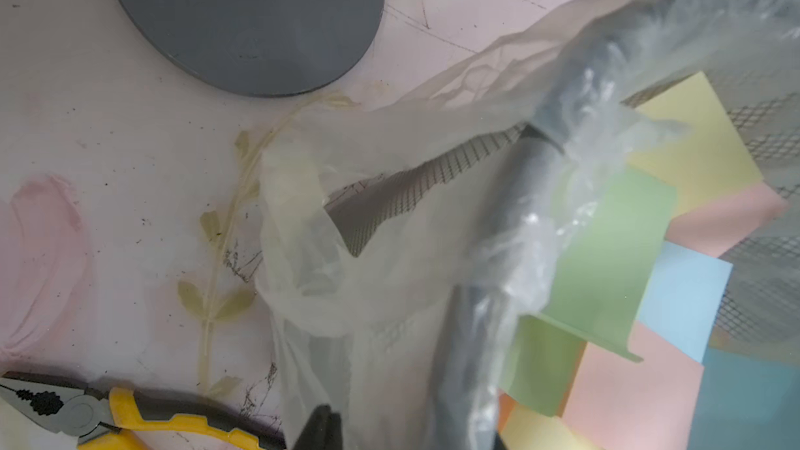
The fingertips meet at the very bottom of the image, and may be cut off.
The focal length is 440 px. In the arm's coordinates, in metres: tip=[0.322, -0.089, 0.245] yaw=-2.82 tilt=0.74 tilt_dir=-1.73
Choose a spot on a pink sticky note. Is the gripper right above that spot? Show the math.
Pink sticky note: at (629, 408)
Where the gripper would land: (396, 428)
Error right in the picture ≈ 0.117 m
Error up in the picture ≈ -0.020 m (measured parallel to the ground, though from here the point appears above the landing spot)
Picture right, in the arm's axes = (cos(yaw), sin(yaw)) = (cos(-2.82), sin(-2.82)) = (-0.949, -0.316)
Picture up, in the arm's axes = (-sin(yaw), cos(yaw)) = (0.316, -0.949)
Move = error right × picture right + error up × picture up = 0.117 × (-0.949, -0.316) + (-0.020) × (0.316, -0.949) = (-0.117, -0.018) m
New position = tip + move = (0.322, -0.089) + (-0.117, -0.018) = (0.205, -0.107) m
Distance to move = √((-0.117)² + (-0.018)²) = 0.118 m
Lined up (within 0.02 m)? 0.118 ≥ 0.02, so no
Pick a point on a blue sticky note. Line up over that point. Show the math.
Blue sticky note: at (686, 289)
Where the gripper would land: (396, 428)
Error right in the picture ≈ 0.153 m
Error up in the picture ≈ 0.022 m
Picture right, in the arm's axes = (cos(yaw), sin(yaw)) = (cos(-2.82), sin(-2.82)) = (-0.949, -0.316)
Picture up, in the arm's axes = (-sin(yaw), cos(yaw)) = (0.316, -0.949)
Move = error right × picture right + error up × picture up = 0.153 × (-0.949, -0.316) + 0.022 × (0.316, -0.949) = (-0.138, -0.069) m
New position = tip + move = (0.322, -0.089) + (-0.138, -0.069) = (0.184, -0.158) m
Distance to move = √((-0.138)² + (-0.069)²) = 0.154 m
Lined up to begin with (within 0.02 m)? 0.154 ≥ 0.02, so no
